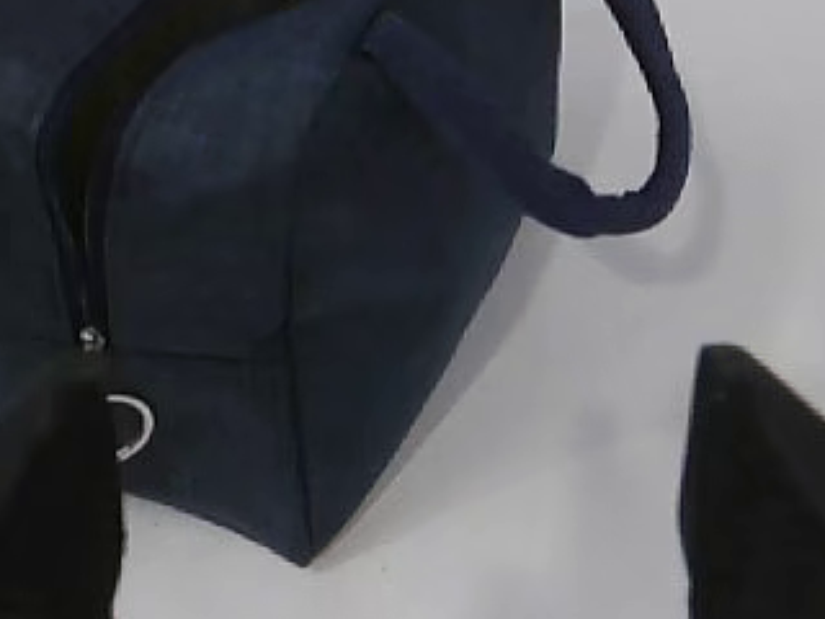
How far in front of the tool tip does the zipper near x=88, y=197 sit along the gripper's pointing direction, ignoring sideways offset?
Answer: 19.3 cm ahead.
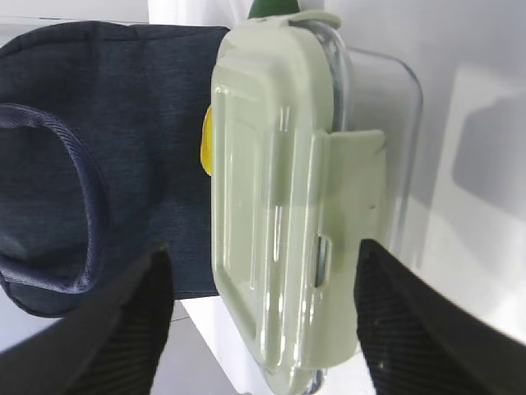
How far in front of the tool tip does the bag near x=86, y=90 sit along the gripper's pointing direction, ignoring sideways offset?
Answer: 21.3 cm ahead.
